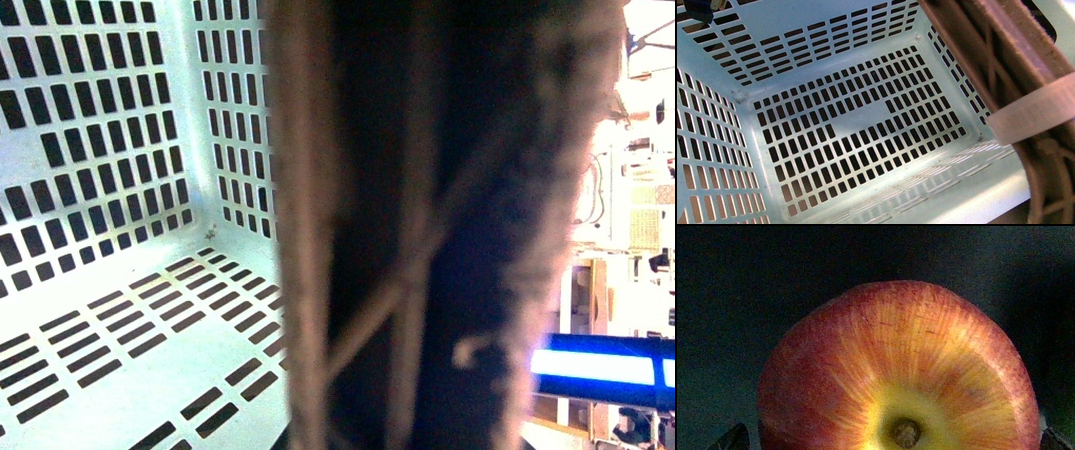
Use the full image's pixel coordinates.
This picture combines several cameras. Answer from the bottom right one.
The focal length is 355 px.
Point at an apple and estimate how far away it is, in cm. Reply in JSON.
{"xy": [846, 365], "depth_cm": 7.7}
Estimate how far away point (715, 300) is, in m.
0.133
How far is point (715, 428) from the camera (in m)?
0.135
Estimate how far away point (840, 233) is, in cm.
13.5
